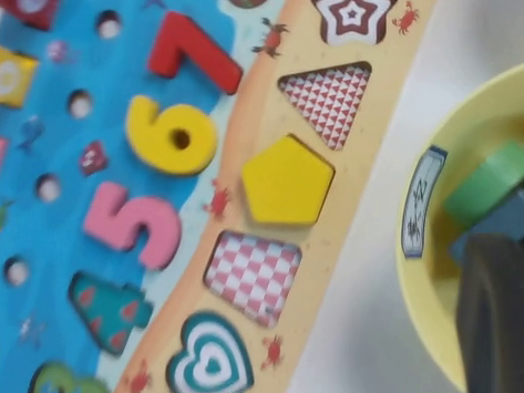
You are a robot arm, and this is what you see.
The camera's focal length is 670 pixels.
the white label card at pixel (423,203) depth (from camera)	23 cm
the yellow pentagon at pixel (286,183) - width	3 cm
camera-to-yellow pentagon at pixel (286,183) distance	26 cm
